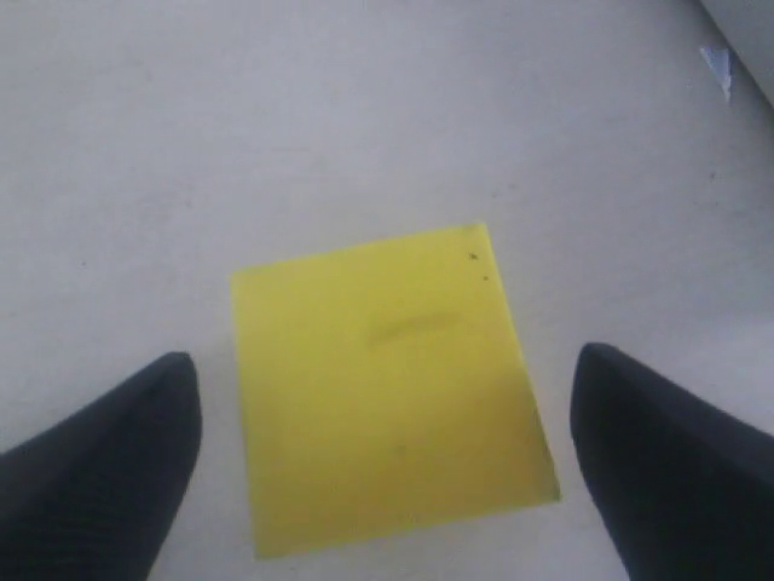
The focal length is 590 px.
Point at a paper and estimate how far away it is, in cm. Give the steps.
Location: (391, 412)
Opposite edges: (352, 248), (409, 527)
Size in the image = √((409 − 352)² + (527 − 248)²) = 285 px
Real size ≈ 6.0 cm
Distance = focal length × real size / size in the image = 590 × 6.0 / 285 = 12.4 cm
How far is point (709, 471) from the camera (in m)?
0.076
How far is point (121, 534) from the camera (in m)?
0.090
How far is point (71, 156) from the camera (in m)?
0.226
